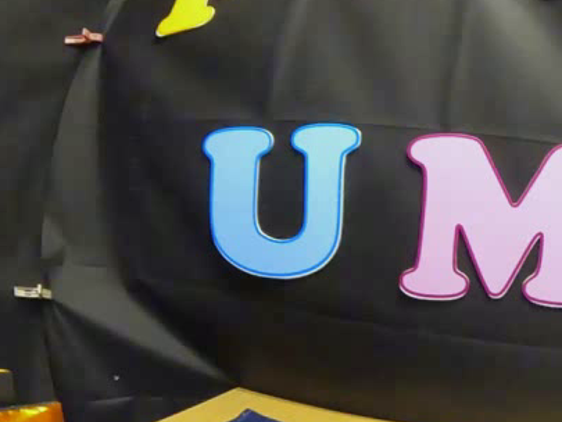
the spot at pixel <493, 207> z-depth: 641mm
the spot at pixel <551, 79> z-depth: 611mm
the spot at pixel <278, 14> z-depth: 840mm
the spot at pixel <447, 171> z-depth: 676mm
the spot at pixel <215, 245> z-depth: 852mm
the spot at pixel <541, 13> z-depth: 625mm
